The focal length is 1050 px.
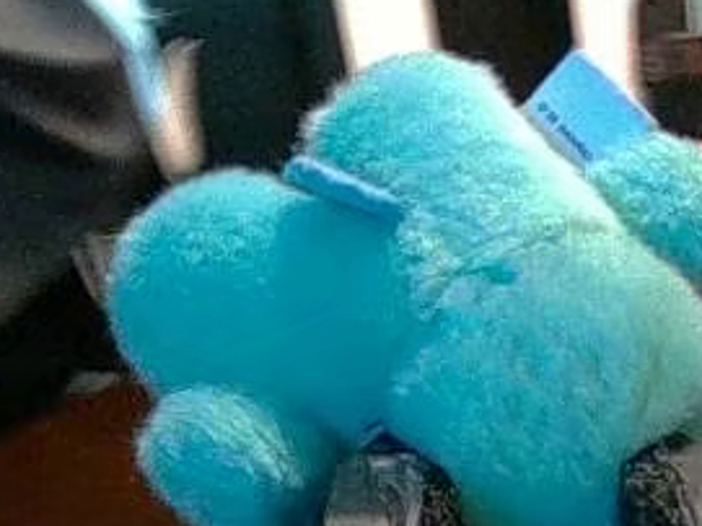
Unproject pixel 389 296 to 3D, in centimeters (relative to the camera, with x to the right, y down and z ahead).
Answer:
(0.4, 0.3, 10.4)

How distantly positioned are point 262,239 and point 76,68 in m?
0.66

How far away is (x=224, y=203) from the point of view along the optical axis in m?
0.12

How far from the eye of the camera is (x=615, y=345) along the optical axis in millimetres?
93

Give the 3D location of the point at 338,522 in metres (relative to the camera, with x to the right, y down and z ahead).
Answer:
(-0.001, 0.021, 0.083)

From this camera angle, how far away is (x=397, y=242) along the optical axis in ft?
0.35

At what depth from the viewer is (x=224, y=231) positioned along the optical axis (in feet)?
0.39

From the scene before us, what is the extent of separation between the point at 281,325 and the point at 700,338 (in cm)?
4.3

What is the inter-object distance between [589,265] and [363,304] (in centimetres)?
2.3

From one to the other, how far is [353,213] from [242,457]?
28 mm

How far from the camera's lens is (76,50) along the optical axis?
0.74m

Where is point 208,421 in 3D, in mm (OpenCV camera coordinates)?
(-15, 16, 109)

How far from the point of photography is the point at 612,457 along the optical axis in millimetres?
91

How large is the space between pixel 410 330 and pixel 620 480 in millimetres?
24

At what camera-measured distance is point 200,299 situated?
11.6 centimetres

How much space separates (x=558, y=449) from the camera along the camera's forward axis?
90 millimetres

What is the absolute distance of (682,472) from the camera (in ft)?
0.29
